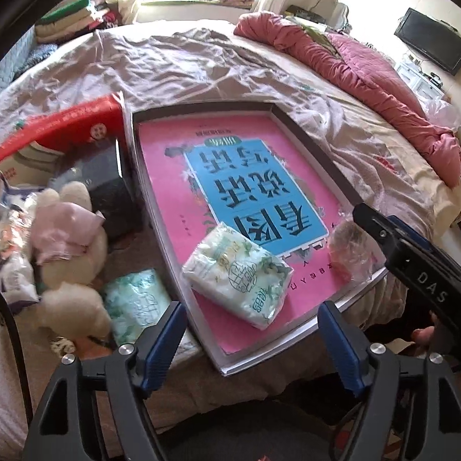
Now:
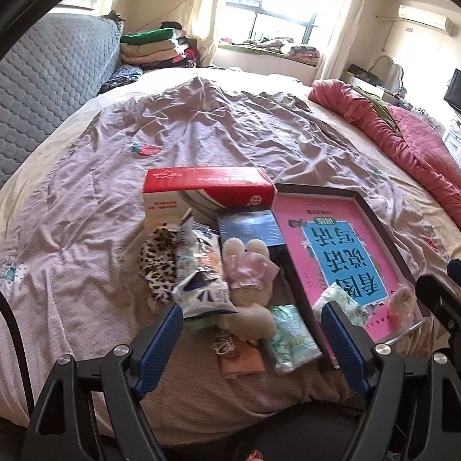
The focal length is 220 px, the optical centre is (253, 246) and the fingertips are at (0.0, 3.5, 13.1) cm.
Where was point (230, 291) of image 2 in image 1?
[37, 269]
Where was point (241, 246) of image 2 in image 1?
[51, 198]
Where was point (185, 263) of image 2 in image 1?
out of view
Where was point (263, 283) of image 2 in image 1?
[75, 248]
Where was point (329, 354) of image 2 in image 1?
[209, 349]
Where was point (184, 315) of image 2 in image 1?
out of view
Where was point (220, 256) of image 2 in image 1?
[31, 222]
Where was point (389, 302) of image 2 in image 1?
[330, 243]
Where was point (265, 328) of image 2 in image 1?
[84, 320]
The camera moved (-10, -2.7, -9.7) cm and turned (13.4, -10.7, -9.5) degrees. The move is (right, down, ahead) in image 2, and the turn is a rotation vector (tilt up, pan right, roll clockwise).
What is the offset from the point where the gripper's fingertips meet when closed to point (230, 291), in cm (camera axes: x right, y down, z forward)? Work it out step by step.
In image 1: (37, 269)
Lens distortion: too large to triangulate
Estimated depth ≈ 20.6 cm
Right of the camera = (x - centre x) · depth / focal length = (230 - 253) · 20.6 / 220 = -2.2 cm
Down from the camera = (y - centre y) · depth / focal length = (291 - 246) · 20.6 / 220 = 4.2 cm
Offset = (right, down, depth) - fingertips = (-2.2, 4.2, 20.6) - (0.0, 3.5, 13.1) = (-2.2, 0.7, 7.5) cm
Between the fingers? no
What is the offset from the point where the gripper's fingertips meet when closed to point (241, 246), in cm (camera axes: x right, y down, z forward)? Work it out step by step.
In image 1: (51, 198)
Lens distortion: too large to triangulate
Estimated depth ≈ 22.8 cm
Right of the camera = (x - centre x) · depth / focal length = (241 - 253) · 22.8 / 220 = -1.2 cm
Down from the camera = (y - centre y) · depth / focal length = (246 - 246) · 22.8 / 220 = 0.0 cm
Offset = (right, down, depth) - fingertips = (-1.2, 0.0, 22.8) - (0.0, 3.5, 13.1) = (-1.2, -3.5, 9.7) cm
Between the fingers? no
